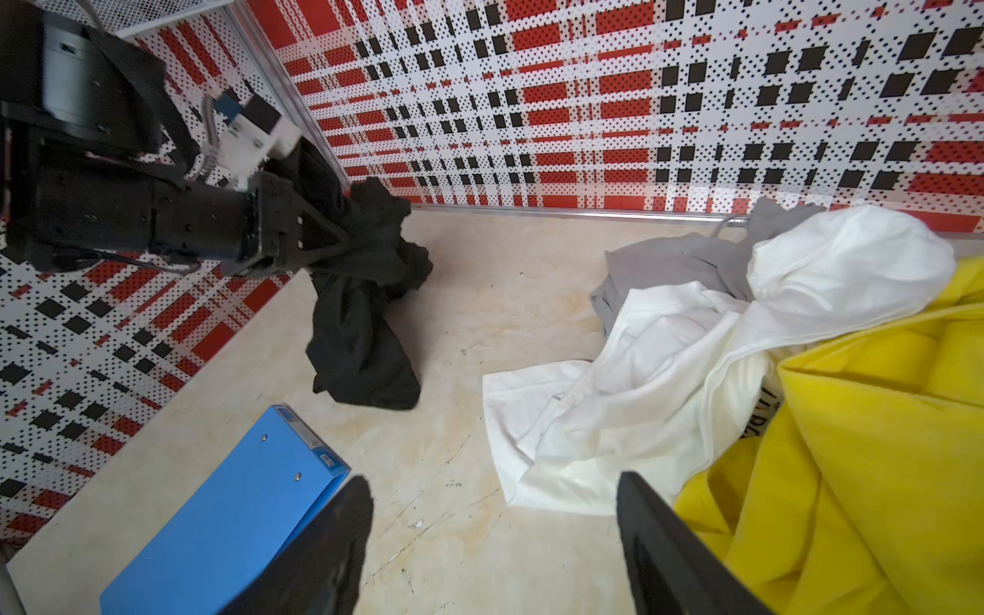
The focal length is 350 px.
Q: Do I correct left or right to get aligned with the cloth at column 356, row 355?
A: That's left.
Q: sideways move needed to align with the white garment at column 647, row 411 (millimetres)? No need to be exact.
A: 105 mm right, more or less.
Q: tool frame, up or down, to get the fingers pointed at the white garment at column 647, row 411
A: Move down.
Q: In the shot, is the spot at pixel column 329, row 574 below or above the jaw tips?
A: In the shot, the spot at pixel column 329, row 574 is below the jaw tips.
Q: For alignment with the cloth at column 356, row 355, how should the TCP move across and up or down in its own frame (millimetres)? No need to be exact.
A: To center the cloth at column 356, row 355 on the tool axis, the gripper moves 146 mm left and 127 mm down.
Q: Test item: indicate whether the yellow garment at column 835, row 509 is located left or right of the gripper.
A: Right, as far as I can tell.
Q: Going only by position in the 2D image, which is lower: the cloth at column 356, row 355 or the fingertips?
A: In the 2D image, the fingertips appear lower than the cloth at column 356, row 355.
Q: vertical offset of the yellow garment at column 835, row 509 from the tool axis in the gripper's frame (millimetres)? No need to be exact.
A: Move 90 mm down.
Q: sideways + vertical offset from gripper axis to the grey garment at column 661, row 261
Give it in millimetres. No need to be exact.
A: It's 212 mm right and 68 mm down in the gripper's frame.
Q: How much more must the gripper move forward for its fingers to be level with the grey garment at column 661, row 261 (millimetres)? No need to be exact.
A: About 348 mm, forward only.
